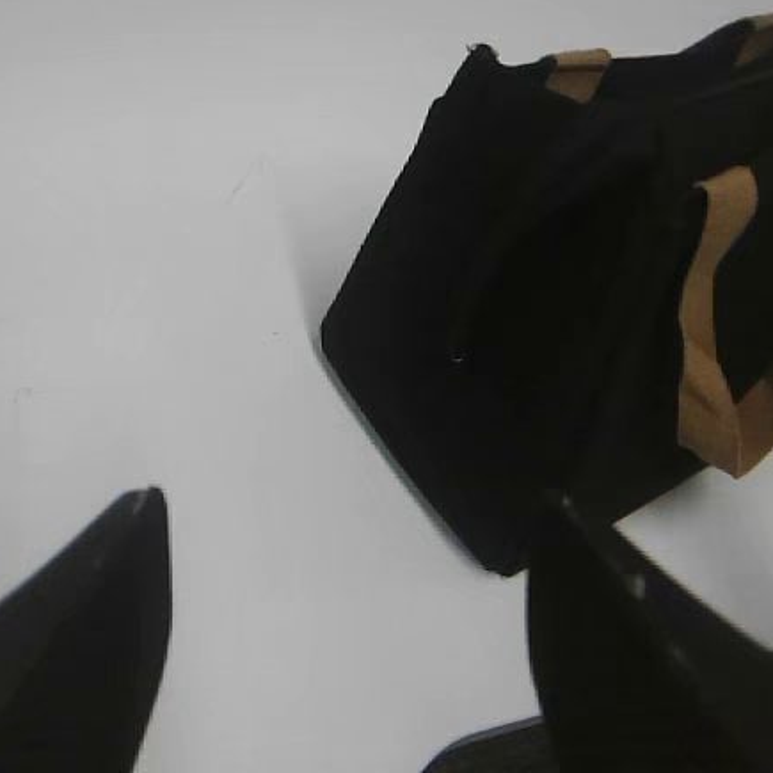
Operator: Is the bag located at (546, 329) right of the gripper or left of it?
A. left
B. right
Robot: B.
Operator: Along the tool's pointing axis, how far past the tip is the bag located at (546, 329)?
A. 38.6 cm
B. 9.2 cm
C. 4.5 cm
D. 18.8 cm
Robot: D.
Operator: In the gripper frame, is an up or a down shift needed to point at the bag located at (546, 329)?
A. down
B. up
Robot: A.
